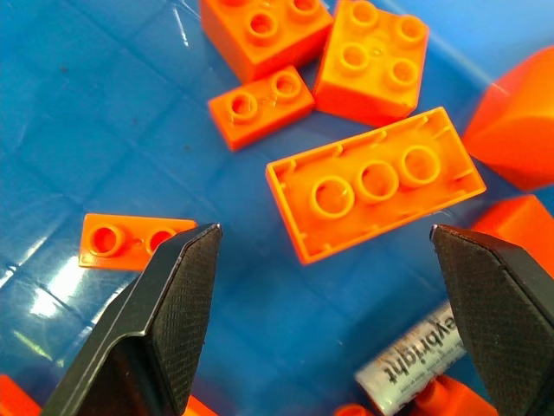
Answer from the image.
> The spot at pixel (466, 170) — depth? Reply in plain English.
The camera's distance to the spot at pixel (466, 170) comes out to 111 mm.
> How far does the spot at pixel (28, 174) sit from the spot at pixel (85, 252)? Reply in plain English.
The distance separating the spot at pixel (85, 252) and the spot at pixel (28, 174) is roughly 43 mm.
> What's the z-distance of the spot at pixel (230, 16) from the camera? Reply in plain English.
In camera coordinates, the spot at pixel (230, 16) has a depth of 111 mm.
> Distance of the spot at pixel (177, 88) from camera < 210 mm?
Yes.
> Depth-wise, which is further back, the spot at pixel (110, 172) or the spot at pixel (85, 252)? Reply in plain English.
Between the spot at pixel (85, 252) and the spot at pixel (110, 172), the one that lies farther from the camera is the spot at pixel (110, 172).
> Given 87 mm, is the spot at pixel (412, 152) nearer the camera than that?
No.
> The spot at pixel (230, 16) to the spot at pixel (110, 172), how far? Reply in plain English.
Between the spot at pixel (230, 16) and the spot at pixel (110, 172), the distance is 67 mm.
